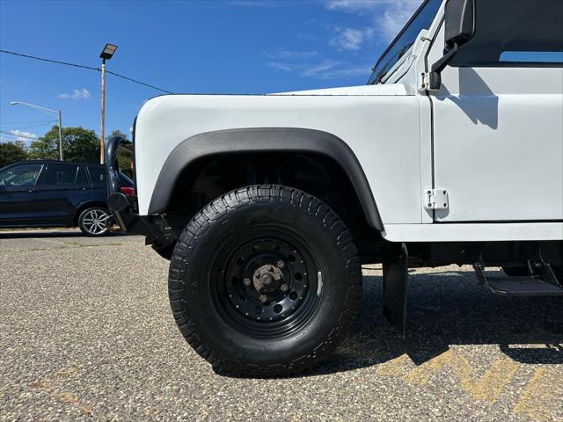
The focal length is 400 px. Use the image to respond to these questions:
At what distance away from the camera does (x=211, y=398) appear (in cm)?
183

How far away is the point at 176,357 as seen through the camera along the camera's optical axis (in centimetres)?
229

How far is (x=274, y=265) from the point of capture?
206cm

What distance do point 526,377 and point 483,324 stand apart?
0.83m

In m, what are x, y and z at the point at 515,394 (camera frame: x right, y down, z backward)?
(1.09, 0.86, -1.86)

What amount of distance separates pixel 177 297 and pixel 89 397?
23.3 inches

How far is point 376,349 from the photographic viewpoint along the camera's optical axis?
7.84 ft

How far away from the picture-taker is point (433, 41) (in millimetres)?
2121

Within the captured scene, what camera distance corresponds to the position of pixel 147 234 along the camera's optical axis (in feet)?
7.64

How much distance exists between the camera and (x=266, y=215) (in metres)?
1.98

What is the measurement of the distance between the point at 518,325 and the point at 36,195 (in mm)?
9066

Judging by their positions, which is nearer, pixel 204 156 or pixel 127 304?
pixel 204 156

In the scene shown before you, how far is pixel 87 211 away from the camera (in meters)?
8.95

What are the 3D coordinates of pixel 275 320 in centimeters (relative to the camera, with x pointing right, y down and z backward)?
(-3, 57, -207)

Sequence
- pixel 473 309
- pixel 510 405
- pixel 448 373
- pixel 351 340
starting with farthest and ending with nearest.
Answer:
pixel 473 309
pixel 351 340
pixel 448 373
pixel 510 405

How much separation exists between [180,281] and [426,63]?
171cm

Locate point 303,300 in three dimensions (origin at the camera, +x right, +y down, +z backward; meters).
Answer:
(0.12, 0.46, -2.07)

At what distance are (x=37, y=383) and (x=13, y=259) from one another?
4.65 m

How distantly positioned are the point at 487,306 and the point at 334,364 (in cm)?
182

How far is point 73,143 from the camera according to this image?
2218 inches

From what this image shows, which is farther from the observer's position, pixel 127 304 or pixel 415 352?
pixel 127 304

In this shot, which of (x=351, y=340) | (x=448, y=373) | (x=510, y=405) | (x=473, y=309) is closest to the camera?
(x=510, y=405)
